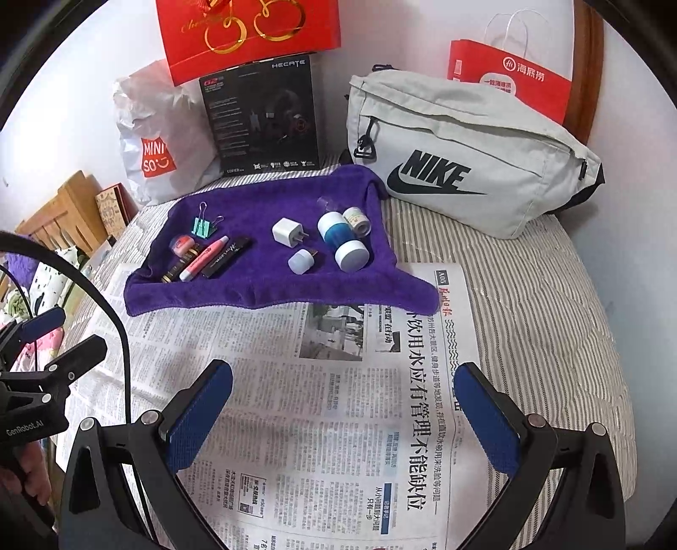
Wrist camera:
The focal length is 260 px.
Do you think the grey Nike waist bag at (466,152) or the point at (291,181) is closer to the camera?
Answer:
grey Nike waist bag at (466,152)
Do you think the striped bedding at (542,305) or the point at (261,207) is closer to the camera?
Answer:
striped bedding at (542,305)
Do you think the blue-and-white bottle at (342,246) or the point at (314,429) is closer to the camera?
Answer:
point at (314,429)
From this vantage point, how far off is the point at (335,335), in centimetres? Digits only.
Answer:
25.5
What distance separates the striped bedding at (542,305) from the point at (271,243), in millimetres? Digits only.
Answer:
362
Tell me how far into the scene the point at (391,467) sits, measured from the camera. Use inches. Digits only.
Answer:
6.8
